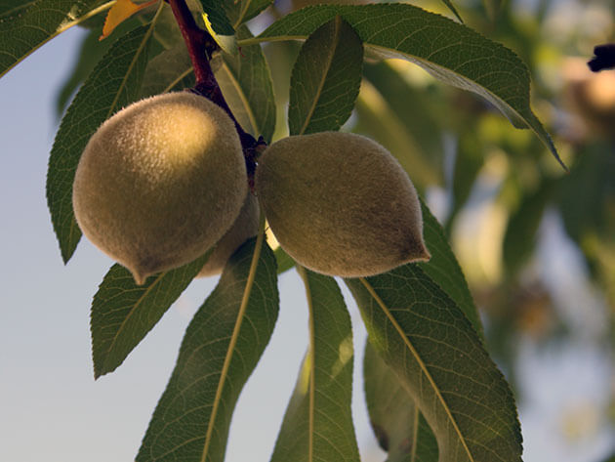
need width of the dark leaf in background at <325, 79>
Report lengths in centimetres. No need to be exact. 2 centimetres.
Judging by the image, how wide do you think the unripe peach at <160, 182> is? Report lengths in centimetres. No need to be exact. 4 centimetres.
Teleop here, how wide is the second fuzzy fruit at <340, 204> so I can set the jaws? Report lengths in centimetres. No need to be exact. 4 centimetres.
